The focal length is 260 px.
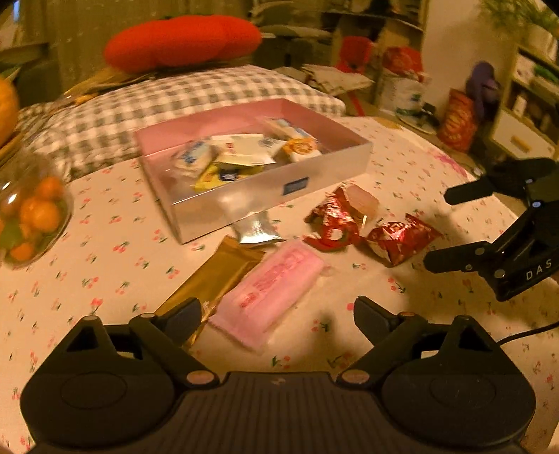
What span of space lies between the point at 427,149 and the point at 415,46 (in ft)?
5.557

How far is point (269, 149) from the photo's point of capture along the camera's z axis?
1.041ft

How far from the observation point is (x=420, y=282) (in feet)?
0.686

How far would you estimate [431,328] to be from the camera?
0.078 m

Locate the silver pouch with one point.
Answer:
(254,228)

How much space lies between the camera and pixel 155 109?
33.9cm

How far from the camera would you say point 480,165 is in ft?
3.897

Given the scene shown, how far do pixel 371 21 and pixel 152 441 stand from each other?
2.301 meters

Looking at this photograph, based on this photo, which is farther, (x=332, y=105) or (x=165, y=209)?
(x=332, y=105)

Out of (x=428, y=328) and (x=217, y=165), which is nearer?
(x=428, y=328)

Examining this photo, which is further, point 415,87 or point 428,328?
point 415,87

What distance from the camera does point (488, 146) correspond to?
3.689 ft

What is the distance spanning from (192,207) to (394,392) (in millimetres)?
196

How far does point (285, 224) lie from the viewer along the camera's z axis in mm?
253

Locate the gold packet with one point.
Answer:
[212,281]

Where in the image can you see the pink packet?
[270, 293]

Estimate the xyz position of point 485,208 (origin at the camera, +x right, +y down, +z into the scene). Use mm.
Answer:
(317, -32, 312)

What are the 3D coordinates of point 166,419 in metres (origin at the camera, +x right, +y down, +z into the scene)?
(-0.024, 0.040, 0.040)

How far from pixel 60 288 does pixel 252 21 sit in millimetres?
1911

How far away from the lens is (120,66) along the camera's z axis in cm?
39.0
